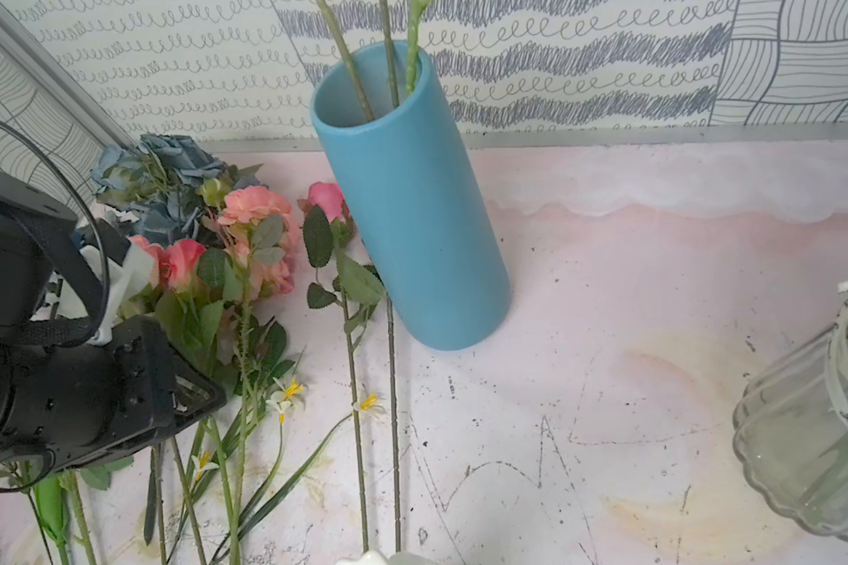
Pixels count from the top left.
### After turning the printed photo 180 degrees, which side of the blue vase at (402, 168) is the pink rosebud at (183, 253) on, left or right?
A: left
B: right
B: right

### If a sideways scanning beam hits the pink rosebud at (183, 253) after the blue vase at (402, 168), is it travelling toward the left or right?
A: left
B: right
A: left

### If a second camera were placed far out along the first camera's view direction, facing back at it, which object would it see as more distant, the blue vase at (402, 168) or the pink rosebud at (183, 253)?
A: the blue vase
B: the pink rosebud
A: the blue vase

